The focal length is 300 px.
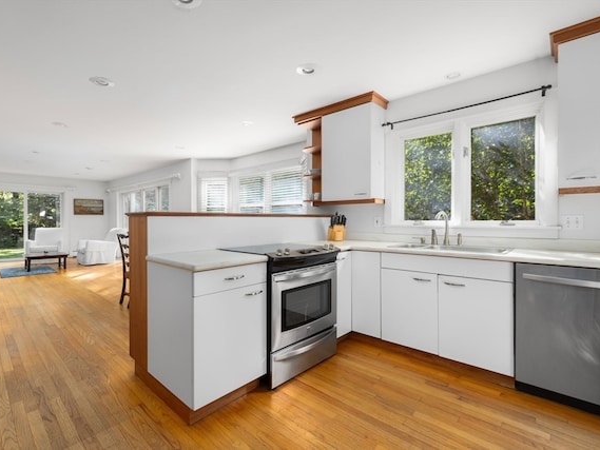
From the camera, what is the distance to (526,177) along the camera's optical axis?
2.58 metres

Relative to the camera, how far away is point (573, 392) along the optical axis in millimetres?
1838

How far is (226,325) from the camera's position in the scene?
178cm

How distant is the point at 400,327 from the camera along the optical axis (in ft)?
8.28

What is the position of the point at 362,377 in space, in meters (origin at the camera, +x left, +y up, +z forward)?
(-0.44, -1.09, 2.20)

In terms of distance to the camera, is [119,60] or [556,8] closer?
[556,8]

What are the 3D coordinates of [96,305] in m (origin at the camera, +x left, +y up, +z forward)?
(2.65, -1.04, 3.88)

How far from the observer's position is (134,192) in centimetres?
850

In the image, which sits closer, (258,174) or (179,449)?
(179,449)

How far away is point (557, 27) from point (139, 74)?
3.18 meters

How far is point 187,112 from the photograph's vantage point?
144 inches

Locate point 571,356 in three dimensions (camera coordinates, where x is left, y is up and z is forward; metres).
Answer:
(-1.58, -0.77, 1.84)

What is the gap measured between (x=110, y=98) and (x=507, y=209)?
4.02 meters

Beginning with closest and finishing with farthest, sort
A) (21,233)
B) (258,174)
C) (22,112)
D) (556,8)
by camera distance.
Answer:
1. (556,8)
2. (22,112)
3. (258,174)
4. (21,233)

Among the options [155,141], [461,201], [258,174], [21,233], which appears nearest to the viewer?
[461,201]

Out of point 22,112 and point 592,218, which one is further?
point 22,112

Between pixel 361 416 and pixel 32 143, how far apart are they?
6.21 metres

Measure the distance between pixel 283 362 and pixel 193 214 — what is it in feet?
3.94

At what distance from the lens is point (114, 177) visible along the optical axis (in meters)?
8.76

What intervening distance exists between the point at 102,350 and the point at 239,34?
9.07 feet

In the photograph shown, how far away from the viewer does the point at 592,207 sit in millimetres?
2264

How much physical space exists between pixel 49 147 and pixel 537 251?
6891mm

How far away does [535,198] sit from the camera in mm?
2523
